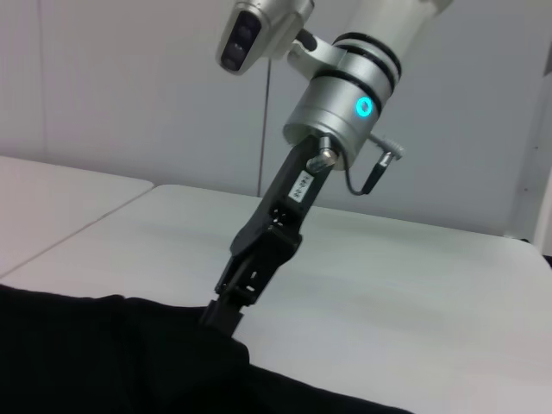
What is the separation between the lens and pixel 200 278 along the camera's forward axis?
1.831 ft

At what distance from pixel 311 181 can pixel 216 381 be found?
0.165m

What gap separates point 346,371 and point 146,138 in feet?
1.863

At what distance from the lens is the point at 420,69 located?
756 mm

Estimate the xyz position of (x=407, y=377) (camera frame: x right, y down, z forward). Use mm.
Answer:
(111, 136, 428)

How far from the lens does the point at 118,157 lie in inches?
34.75

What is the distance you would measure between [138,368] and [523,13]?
663mm

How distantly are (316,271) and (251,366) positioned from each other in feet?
0.736

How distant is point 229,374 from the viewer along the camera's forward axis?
379 millimetres

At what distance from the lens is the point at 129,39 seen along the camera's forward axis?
0.820m

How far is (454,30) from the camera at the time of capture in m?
0.732

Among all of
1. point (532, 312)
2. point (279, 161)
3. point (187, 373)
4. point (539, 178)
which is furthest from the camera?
point (539, 178)

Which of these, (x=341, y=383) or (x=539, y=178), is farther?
(x=539, y=178)

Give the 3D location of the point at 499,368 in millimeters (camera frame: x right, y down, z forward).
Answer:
(195, 136, 452)

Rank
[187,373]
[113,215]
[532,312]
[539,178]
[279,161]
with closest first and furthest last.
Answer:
[187,373] → [532,312] → [113,215] → [279,161] → [539,178]

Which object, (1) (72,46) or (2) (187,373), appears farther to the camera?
(1) (72,46)

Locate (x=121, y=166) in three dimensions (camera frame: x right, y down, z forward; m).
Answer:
(-0.251, -0.072, 0.886)

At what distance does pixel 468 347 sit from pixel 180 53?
58.7cm

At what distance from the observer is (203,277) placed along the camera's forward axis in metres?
0.559

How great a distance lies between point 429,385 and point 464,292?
0.193 meters

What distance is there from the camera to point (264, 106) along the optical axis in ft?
2.674

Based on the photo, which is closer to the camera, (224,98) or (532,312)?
(532,312)

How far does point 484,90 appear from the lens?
0.749 metres
